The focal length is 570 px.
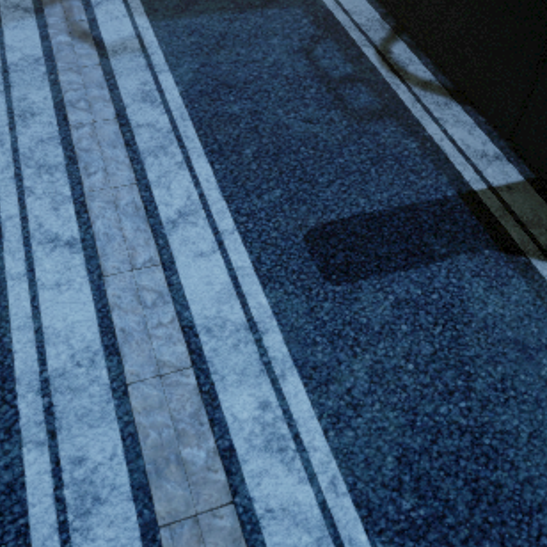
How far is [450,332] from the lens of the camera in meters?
5.19

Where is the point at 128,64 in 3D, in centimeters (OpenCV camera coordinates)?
(-190, -275, 813)

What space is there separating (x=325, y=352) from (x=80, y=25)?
21.1ft

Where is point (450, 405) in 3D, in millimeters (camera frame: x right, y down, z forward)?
(1521, 1141, 4664)

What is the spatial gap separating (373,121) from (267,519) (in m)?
5.21

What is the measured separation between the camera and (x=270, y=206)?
6.30m

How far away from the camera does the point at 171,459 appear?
14.2 feet

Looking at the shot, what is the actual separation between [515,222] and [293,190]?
250 cm

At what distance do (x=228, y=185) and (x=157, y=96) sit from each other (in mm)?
1944

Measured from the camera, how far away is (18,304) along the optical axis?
5.35 m

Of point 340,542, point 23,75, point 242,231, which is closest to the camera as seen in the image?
point 340,542

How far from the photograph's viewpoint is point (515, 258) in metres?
5.85

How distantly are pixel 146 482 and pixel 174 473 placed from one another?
22cm

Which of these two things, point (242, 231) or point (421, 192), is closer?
point (242, 231)

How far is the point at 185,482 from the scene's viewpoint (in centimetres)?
420

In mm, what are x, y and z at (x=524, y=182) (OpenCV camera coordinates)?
(3019, -1070, 6699)

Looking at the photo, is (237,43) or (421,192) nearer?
(421,192)

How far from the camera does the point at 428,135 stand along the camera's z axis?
7258 millimetres

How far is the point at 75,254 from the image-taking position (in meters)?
5.81

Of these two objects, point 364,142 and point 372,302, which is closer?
point 372,302

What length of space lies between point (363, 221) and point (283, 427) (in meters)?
2.61

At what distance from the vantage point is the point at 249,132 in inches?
283

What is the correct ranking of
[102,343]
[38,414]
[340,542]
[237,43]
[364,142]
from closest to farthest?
[340,542] < [38,414] < [102,343] < [364,142] < [237,43]
